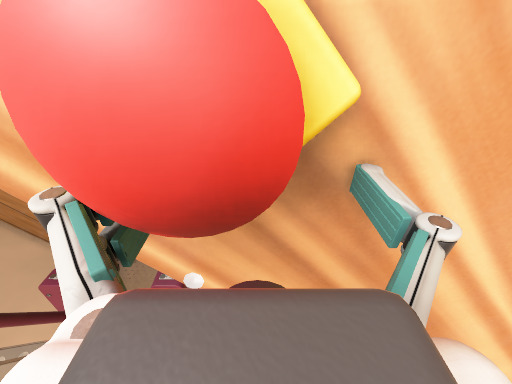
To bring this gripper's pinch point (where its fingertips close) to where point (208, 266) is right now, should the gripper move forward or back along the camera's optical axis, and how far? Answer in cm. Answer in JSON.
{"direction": "forward", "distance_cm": 4.8}

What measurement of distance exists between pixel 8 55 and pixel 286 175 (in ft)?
0.178

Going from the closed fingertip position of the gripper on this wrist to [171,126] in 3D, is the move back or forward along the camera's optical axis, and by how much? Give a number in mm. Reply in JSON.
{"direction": "back", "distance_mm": 92}

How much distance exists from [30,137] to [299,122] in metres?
0.055

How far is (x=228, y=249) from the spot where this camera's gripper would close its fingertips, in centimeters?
6.6

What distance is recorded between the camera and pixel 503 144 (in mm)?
124

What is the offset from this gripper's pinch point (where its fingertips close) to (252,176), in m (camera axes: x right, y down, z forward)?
(-0.001, 0.004, -0.084)

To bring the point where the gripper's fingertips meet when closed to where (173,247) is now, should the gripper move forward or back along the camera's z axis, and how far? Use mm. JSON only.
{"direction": "forward", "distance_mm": 36}

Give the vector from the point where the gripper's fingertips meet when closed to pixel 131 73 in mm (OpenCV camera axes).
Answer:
(-20, -12, -96)

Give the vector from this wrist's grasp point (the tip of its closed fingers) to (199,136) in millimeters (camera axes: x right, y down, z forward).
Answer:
(-10, -3, -91)

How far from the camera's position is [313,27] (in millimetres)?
75

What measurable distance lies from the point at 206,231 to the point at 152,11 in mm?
46

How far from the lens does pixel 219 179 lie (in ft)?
0.156

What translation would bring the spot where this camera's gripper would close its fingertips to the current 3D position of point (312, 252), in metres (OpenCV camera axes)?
(0.043, 0.053, 0.039)

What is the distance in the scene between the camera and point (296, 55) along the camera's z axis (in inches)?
3.10

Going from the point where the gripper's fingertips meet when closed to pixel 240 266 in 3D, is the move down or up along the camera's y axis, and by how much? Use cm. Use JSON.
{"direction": "down", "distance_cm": 6.7}

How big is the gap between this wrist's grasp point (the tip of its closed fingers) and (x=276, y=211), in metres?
0.030

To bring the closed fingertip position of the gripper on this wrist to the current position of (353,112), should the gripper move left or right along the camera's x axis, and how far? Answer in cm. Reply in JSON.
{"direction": "right", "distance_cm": 4.9}

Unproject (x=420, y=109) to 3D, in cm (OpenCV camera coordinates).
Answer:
(8.3, -4.1, 11.3)

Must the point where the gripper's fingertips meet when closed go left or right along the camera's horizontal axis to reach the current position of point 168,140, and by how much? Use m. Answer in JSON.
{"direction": "left", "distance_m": 0.016}
